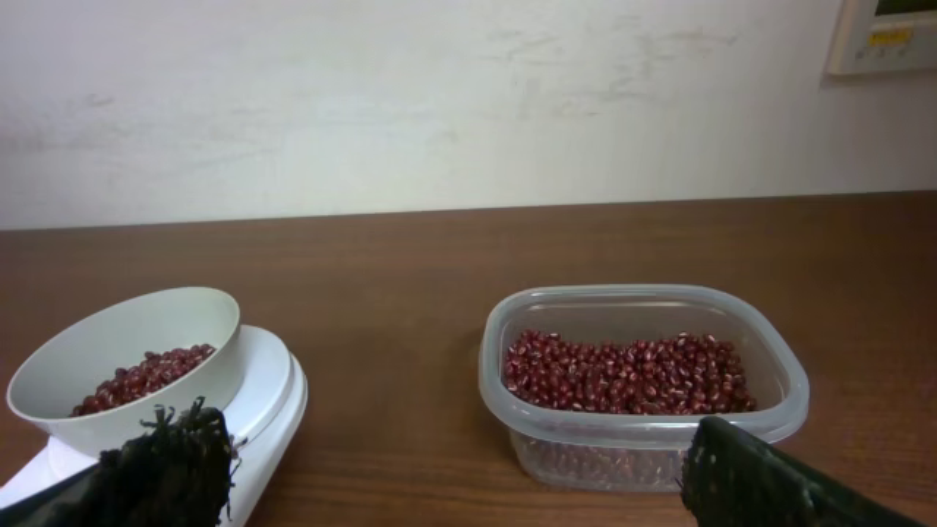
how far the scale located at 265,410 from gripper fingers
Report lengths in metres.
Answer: ~0.239 m
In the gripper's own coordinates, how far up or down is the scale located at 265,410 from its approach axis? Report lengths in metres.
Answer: 0.133 m down
